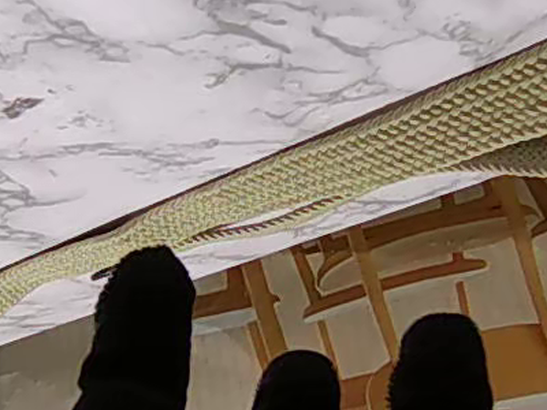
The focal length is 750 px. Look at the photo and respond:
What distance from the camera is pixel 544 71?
279 mm

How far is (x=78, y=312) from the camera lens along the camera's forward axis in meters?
0.54

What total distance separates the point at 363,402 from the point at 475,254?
0.15 metres

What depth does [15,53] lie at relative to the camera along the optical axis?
205 mm

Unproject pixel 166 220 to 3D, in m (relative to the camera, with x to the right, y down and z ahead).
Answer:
(-0.052, 0.008, 0.359)

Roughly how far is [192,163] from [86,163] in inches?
1.80

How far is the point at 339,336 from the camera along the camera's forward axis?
0.63m

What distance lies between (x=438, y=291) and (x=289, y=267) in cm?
12.7

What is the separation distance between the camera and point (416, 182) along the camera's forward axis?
0.42 m

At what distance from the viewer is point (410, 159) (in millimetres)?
314

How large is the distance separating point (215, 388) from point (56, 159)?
1.339ft

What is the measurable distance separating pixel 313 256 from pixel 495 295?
15.2 cm

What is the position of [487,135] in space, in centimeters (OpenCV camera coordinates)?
(8.4, -2.6, 29.9)

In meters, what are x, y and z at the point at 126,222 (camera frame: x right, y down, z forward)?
(-0.072, 0.009, 0.365)

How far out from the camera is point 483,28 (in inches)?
10.12

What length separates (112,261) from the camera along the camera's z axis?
0.39 meters

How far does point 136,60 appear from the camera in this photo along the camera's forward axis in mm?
226
